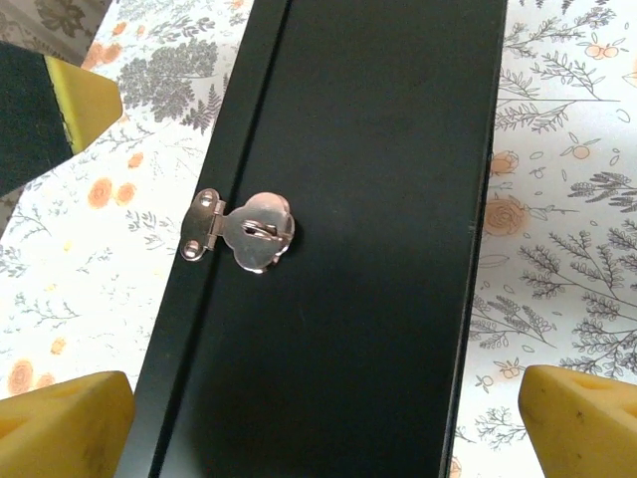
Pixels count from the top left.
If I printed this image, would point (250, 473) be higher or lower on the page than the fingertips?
lower

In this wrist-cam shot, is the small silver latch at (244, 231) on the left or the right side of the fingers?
left

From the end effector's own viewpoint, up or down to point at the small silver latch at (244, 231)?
up

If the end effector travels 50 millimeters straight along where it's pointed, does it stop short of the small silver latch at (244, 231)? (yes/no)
no

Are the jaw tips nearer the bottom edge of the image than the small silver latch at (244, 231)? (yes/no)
yes

